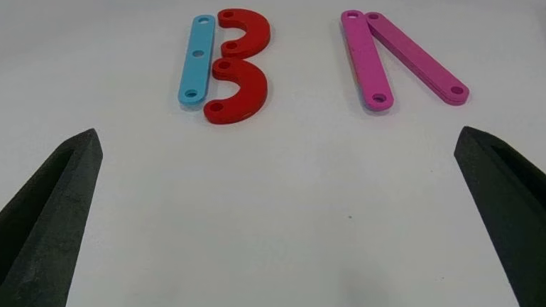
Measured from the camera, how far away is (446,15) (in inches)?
15.83

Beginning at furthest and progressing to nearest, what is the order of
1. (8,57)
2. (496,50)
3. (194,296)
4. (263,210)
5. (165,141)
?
(8,57)
(496,50)
(165,141)
(263,210)
(194,296)

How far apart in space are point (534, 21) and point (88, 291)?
39.2 cm

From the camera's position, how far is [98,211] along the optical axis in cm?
27.3

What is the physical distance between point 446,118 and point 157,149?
0.647ft

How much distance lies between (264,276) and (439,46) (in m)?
0.242

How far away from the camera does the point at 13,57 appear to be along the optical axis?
0.392 meters

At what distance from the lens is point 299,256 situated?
9.79 inches

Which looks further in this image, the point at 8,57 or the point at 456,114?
the point at 8,57

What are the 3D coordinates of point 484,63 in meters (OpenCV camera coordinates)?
(0.159, -0.068, 0.355)

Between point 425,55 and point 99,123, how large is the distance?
0.818ft

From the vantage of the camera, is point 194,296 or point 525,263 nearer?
point 525,263

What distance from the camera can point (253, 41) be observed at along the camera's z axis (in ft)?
1.245

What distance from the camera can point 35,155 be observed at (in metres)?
0.307

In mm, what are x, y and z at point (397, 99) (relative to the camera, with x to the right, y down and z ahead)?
(88, -39, 332)

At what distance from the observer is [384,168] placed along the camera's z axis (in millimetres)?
289

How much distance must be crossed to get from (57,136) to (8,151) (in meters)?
0.035

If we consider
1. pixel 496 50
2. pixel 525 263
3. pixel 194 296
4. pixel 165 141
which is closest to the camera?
pixel 525 263

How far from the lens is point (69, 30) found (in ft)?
1.372

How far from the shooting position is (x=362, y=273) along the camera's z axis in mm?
240

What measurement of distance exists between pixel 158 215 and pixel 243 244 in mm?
55

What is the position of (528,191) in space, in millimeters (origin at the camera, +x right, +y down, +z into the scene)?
(52, 8, 96)

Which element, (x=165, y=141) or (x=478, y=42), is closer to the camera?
(x=165, y=141)
